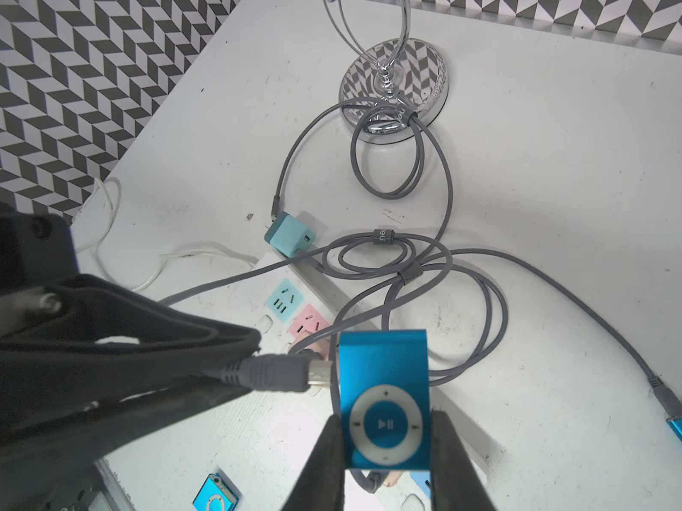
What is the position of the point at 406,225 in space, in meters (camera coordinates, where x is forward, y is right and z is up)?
(0.324, 0.078, 0.031)

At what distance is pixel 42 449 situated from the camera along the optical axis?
0.079 m

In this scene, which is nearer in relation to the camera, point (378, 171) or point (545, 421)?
point (545, 421)

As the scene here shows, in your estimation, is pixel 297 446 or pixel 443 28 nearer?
pixel 297 446

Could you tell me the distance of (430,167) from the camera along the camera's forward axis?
1.113ft

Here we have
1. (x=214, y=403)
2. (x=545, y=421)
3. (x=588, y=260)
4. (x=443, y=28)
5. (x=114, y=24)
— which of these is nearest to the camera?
(x=214, y=403)

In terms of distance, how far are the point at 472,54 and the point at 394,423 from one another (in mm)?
446

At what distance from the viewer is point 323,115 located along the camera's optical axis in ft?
1.369

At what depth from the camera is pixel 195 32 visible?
1.925ft

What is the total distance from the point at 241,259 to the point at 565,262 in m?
0.363

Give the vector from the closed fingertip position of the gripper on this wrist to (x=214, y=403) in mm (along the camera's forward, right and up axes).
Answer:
(3, -50, 9)

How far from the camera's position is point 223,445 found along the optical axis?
0.310 meters

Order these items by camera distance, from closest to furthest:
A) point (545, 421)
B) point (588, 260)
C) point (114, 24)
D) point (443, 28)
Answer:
point (545, 421)
point (588, 260)
point (443, 28)
point (114, 24)

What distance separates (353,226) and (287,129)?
19.4 cm

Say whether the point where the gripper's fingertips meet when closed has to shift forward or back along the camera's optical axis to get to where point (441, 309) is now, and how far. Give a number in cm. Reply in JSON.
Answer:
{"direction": "forward", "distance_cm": 18.7}

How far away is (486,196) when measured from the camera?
0.304 meters

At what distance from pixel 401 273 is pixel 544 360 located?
0.478 ft

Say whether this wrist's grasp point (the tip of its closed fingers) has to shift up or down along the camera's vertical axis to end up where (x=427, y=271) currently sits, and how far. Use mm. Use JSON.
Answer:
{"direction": "up", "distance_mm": 38}

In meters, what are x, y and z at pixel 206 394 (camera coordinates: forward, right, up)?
(0.094, -0.042, -0.042)

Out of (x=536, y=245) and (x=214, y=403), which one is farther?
(x=536, y=245)

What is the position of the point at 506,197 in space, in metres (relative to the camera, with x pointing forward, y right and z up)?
(0.296, 0.180, 0.058)

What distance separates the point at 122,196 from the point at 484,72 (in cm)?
57.7

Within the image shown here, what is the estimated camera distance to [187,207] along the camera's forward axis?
45.0 centimetres

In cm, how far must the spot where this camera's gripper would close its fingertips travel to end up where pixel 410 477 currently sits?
18.8

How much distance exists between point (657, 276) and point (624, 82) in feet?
0.698

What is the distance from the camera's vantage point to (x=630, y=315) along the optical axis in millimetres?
226

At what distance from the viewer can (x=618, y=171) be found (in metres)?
0.269
